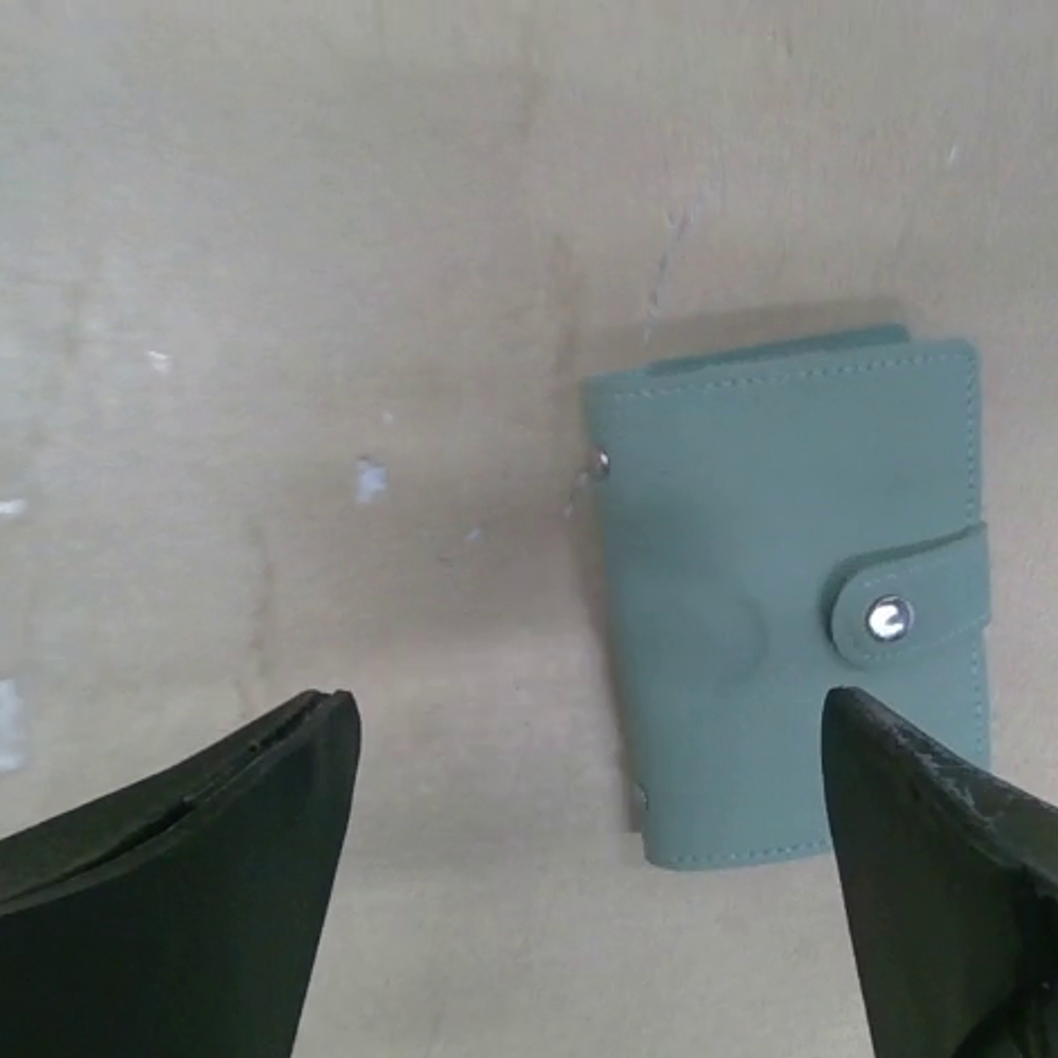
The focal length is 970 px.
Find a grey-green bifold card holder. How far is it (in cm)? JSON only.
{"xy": [786, 451], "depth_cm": 18.6}
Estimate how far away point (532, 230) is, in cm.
18.6
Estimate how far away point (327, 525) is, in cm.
18.8
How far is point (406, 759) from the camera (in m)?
0.201
